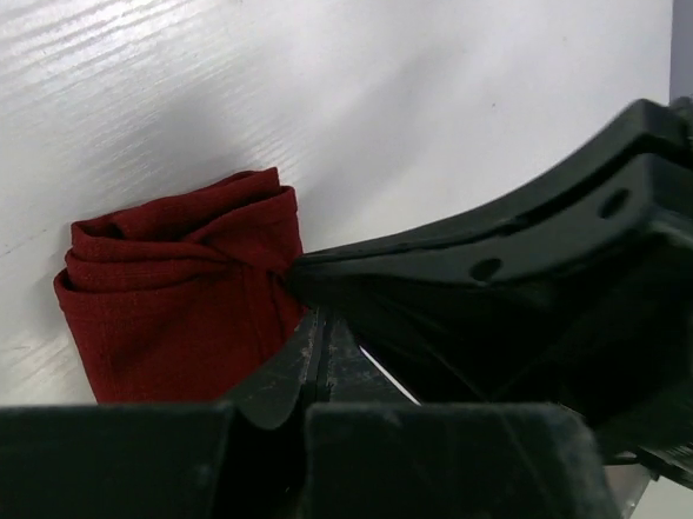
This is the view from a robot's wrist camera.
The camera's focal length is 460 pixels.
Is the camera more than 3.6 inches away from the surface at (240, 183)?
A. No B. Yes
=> B.
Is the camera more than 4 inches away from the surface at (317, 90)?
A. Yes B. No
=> A.
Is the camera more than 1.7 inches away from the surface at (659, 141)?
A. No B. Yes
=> B.
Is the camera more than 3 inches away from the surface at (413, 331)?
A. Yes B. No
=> A.
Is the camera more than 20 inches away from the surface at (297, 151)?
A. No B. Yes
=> A.
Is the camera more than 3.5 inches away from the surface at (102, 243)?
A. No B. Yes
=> B.
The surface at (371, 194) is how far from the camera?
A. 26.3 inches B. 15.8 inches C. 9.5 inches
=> C.
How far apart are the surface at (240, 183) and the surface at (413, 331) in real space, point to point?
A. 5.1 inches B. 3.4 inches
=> B.
